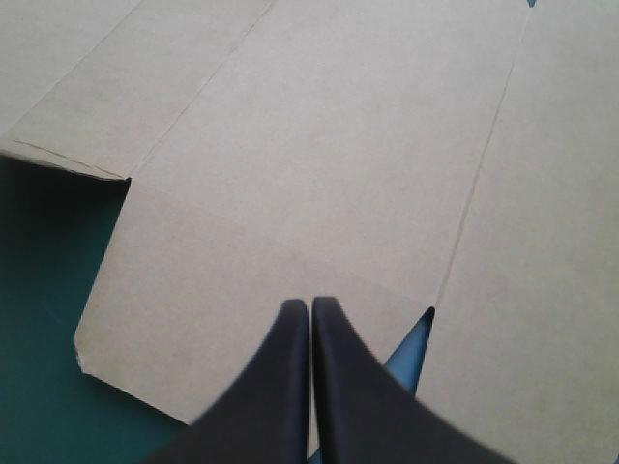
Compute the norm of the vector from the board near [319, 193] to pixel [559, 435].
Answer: approx. 164 mm
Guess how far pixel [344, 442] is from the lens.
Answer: approx. 62 mm
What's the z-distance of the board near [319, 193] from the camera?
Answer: approx. 271 mm
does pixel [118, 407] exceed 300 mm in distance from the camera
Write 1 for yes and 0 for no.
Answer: 0
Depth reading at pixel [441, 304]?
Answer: approx. 243 mm
